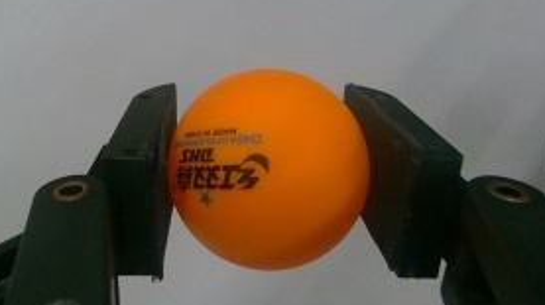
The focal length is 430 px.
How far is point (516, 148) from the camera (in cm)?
25.7
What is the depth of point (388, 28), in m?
0.300
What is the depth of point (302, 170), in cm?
7.9
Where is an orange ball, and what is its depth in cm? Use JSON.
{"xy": [270, 162], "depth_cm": 7.9}
